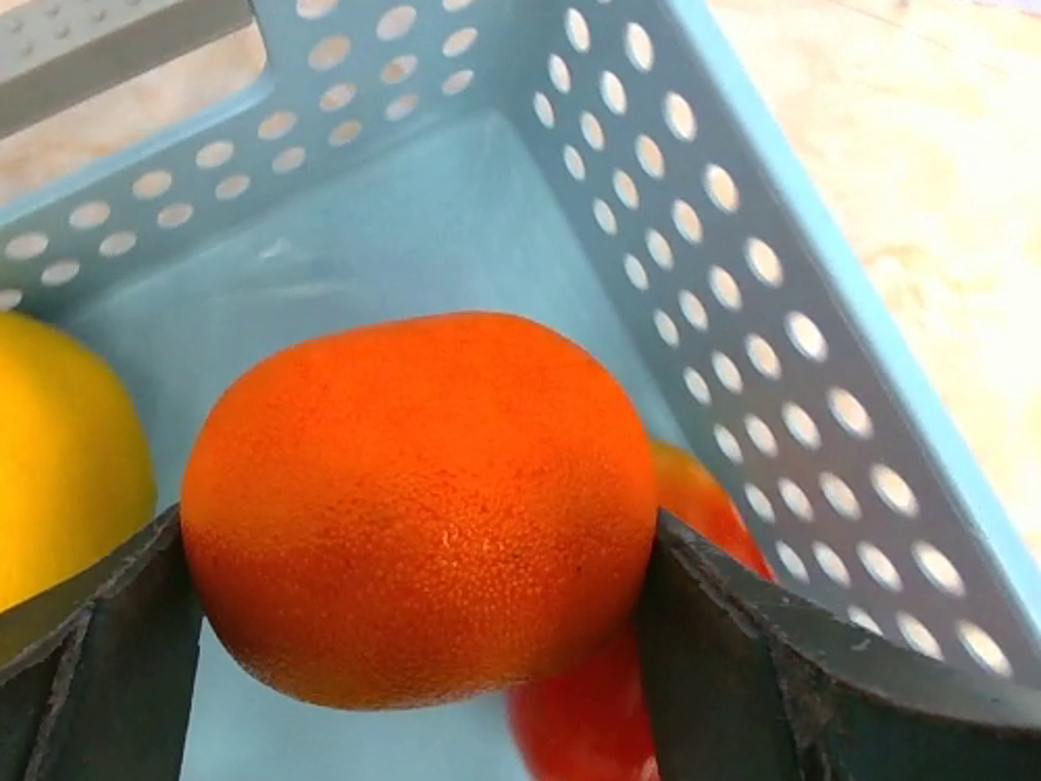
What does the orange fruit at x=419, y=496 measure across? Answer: 6.8 centimetres
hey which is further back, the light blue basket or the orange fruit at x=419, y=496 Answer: the light blue basket
